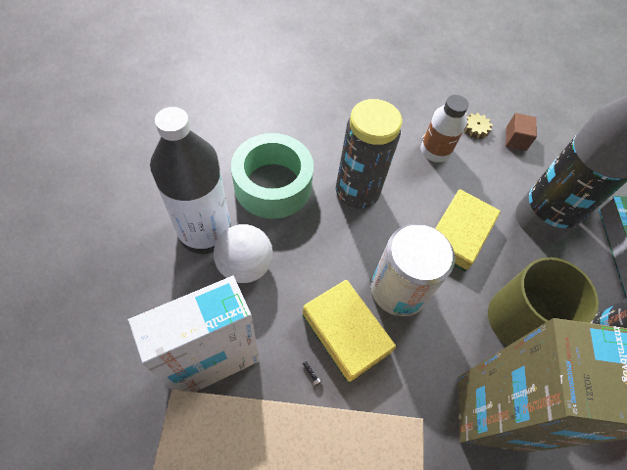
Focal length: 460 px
**Is the bottle @ [445, 129] farther from the camera than the box @ [549, 390], or is it the other way around? Format: JSON**
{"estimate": "bottle"}

**Looking at this photo, would you say the spot at pixel [603, 371] is nearer to the camera than the spot at pixel [463, 377]? Format: JSON**
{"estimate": true}

**What distance separates the sponge @ [467, 227] from the camera in inches? Format: JSON**
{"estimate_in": 23.9}

**Which lies at a shorter distance from the camera: the spot at pixel [536, 292] or the spot at pixel [520, 121]? Format: JSON**
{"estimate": "spot at pixel [536, 292]"}

